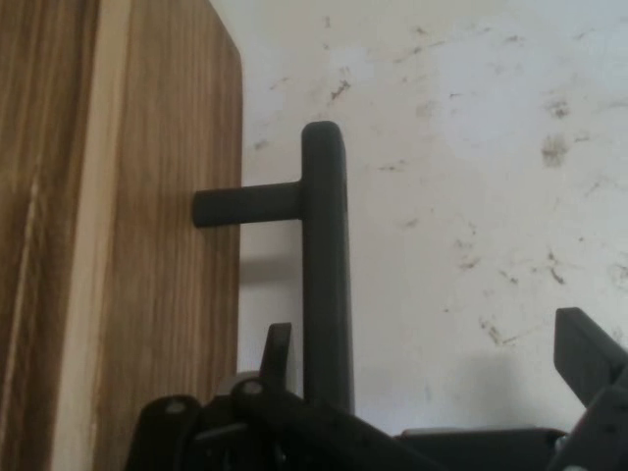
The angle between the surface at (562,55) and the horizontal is 0°.
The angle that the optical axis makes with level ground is 68°.
